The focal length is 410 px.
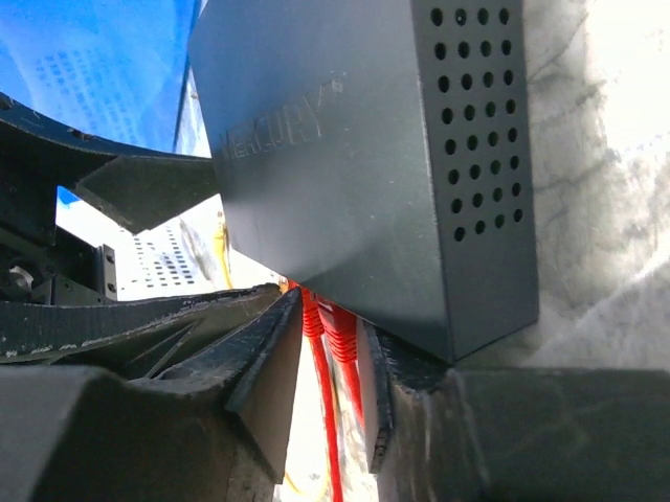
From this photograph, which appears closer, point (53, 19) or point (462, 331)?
point (462, 331)

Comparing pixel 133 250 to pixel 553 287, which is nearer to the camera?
pixel 553 287

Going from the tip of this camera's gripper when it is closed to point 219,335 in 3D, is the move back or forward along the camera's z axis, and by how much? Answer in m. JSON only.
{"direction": "forward", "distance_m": 0.036}

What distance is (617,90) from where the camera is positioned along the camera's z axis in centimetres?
6.3

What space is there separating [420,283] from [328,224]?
3.6 cm

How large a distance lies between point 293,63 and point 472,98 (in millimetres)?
48

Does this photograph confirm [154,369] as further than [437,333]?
Yes

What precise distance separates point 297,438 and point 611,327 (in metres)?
0.272

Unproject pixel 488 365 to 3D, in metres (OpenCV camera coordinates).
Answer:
(0.037, 0.029, 0.103)

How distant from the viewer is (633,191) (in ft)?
0.211

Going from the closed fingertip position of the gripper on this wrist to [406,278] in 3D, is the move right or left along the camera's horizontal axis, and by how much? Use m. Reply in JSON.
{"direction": "right", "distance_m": 0.018}

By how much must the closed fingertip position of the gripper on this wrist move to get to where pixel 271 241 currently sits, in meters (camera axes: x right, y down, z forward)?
(-0.021, -0.021, 0.000)

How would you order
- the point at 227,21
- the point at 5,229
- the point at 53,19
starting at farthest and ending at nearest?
the point at 53,19
the point at 5,229
the point at 227,21

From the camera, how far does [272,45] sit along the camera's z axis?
0.104 m

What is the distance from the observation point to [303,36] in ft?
0.294

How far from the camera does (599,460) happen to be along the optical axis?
0.029 meters

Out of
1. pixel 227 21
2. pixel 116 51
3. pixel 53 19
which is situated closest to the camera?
pixel 227 21

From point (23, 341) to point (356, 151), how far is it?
0.122 meters

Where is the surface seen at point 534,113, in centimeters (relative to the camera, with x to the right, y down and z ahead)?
(3.5, -2.5, 7.6)

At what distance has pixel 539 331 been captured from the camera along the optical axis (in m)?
0.087

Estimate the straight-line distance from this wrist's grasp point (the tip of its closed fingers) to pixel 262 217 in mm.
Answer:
39

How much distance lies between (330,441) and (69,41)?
0.245 metres

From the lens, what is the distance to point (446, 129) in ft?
0.216

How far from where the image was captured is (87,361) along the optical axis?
0.156 meters

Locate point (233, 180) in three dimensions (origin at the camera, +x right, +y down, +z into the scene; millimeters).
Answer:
(-46, -29, 173)

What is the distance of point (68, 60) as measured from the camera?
9.07 inches

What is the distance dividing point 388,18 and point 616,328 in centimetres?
6.6
